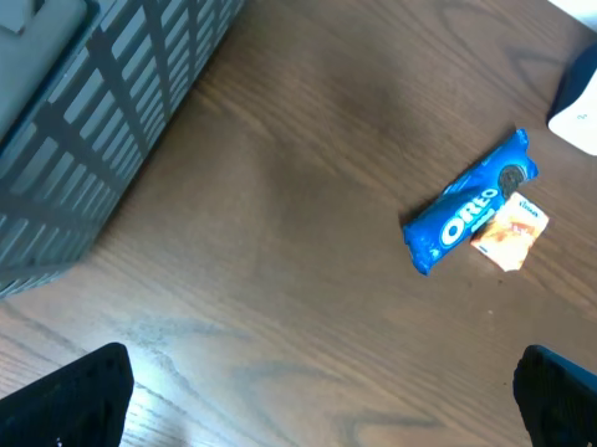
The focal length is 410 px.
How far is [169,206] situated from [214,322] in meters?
0.115

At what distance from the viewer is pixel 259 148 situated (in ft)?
1.332

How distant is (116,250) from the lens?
0.371 metres

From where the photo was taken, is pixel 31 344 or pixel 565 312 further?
pixel 565 312

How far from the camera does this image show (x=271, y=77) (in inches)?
16.44

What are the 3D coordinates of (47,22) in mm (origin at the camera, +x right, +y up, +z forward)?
(-86, 69, 143)

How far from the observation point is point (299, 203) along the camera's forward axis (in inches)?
15.99

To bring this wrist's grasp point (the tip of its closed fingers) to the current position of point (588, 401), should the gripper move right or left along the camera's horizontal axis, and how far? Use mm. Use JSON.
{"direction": "right", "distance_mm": 47}

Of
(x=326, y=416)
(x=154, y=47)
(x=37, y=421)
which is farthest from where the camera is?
(x=326, y=416)

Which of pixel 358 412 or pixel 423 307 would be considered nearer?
pixel 358 412

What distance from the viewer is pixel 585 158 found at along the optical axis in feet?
1.571

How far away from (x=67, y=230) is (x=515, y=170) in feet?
1.353

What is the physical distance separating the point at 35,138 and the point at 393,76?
37.3 cm

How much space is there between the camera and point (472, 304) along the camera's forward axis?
1.399 ft

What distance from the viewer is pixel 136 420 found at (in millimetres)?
356

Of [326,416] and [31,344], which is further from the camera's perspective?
[326,416]

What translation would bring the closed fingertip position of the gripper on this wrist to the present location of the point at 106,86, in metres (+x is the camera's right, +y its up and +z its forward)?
(-0.097, 0.100, 0.104)

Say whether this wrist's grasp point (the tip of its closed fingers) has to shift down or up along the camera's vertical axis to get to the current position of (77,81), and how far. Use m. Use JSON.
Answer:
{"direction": "up", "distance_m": 0.093}

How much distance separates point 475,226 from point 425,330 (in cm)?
12.0

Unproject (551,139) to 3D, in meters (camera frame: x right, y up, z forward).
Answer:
(0.309, 0.103, 0.473)

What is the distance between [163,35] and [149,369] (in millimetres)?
275

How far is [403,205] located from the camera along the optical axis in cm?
42.6

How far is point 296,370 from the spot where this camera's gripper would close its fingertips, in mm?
309

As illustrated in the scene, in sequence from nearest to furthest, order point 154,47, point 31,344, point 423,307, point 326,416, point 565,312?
point 154,47
point 31,344
point 326,416
point 423,307
point 565,312

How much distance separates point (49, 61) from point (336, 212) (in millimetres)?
299

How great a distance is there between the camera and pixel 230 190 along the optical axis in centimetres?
39.6

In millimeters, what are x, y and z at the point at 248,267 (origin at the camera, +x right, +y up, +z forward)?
(-47, -42, 389)
